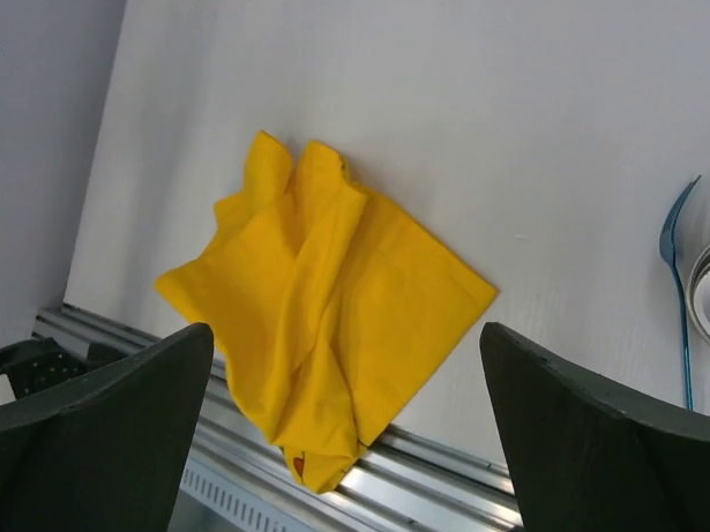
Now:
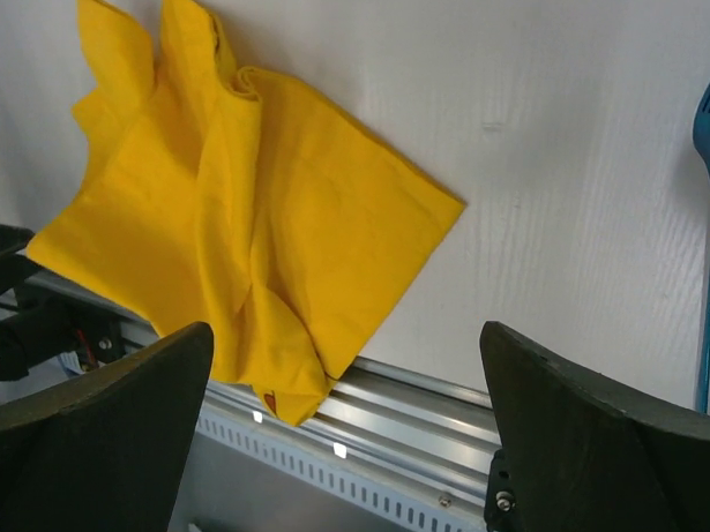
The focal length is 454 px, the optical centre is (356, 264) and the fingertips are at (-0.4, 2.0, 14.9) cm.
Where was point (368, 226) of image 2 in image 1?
[420, 305]
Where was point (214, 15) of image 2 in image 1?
[341, 155]
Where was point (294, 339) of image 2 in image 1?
[339, 399]
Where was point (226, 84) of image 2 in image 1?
[347, 183]
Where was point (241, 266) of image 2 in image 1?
[311, 328]
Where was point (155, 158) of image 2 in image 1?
[270, 238]
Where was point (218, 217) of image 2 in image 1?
[306, 285]
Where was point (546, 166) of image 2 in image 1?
[561, 267]
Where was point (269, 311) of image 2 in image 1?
[325, 366]
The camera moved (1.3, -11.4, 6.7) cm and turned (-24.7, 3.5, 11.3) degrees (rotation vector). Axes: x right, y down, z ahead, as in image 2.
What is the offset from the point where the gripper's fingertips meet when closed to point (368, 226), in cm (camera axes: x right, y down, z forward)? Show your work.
Match in image 1: (420, 305)
Lens distortion: small
Corrected for the turn = (420, 305) rotated by (24.7, -3.5, -11.3) degrees = (382, 93)
Shift in y = 93 − 226 = -133 px
Pixels from centre = 93 − 264 = -171 px
Depth = (focal length × move down − pixels from centre × move ahead) ÷ shift = (454 × (-11.4) − (-171) × 6.7) ÷ (-133) = (-5175.6 − (-1145.7)) ÷ (-133) = -4029.9 ÷ (-133) = 30.3 cm
Right of the camera = (x − centre x) × depth ÷ focal length = (368 − 356) × 30.3 ÷ 454 = 0.8 cm
Down from the camera = (y − centre y) × depth ÷ focal length = (226 − 264) × 30.3 ÷ 454 = -2.5 cm
Offset = (right, down, depth) − fingertips = (0.8, -2.5, 30.3) − (-0.4, 2.0, 14.9) = (1.2, -4.5, 15.4) cm
Between the fingers? no
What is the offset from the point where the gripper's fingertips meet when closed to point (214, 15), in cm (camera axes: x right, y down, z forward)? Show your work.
Match in image 1: (341, 155)
Lens distortion: small
Corrected for the turn = (341, 155) rotated by (24.7, -3.5, -11.3) degrees = (257, -83)
Shift in y = -83 − 15 = -98 px
Pixels from centre = -83 − 264 = -347 px
Depth = (focal length × move down − pixels from centre × move ahead) ÷ shift = (454 × (-11.4) − (-347) × 6.7) ÷ (-98) = (-5175.6 − (-2324.9)) ÷ (-98) = -2850.7 ÷ (-98) = 29.1 cm
Right of the camera ≈ -9.3 cm
Down from the camera ≈ -16.1 cm
Offset = (right, down, depth) − fingertips = (-9.3, -16.1, 29.1) − (-0.4, 2.0, 14.9) = (-8.9, -18.1, 14.2) cm
Between the fingers? no
